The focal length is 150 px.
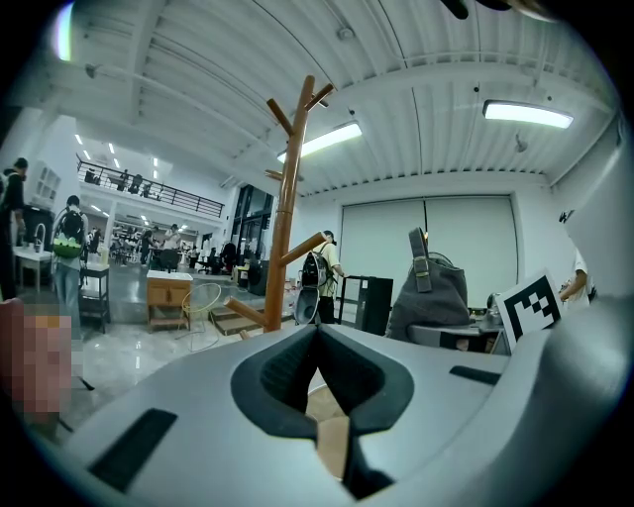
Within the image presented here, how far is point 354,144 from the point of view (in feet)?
7.130

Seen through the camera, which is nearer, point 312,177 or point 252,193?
point 312,177

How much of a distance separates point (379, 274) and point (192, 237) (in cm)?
762.7

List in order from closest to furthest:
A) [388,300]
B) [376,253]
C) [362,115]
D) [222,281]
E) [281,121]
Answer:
[281,121]
[362,115]
[388,300]
[376,253]
[222,281]

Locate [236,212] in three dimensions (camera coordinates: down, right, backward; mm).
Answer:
(-1753, -3580, -6073)

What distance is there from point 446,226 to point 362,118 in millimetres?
2614

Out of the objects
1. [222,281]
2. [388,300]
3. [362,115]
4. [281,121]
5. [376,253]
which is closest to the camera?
[281,121]

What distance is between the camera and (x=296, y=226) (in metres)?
4.481

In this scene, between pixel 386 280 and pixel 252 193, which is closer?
pixel 386 280

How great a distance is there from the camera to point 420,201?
2.866 m

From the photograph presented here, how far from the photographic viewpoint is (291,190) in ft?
1.000

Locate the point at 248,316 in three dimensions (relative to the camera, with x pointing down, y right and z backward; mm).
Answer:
(107, -114, -224)

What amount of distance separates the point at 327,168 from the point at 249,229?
418.2 cm

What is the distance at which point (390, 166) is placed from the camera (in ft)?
8.517

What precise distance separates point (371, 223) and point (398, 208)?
2.348ft

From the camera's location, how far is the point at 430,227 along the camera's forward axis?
8.943ft

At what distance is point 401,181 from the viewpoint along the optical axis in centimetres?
289.6

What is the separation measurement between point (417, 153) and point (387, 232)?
68.46 inches

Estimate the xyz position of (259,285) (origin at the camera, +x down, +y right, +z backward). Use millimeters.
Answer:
(918, -1573, -3865)

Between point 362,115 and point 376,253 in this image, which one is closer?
point 362,115

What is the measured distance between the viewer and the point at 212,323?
7.709 feet

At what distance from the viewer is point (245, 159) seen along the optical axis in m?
2.483

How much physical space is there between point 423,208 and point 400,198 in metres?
0.560
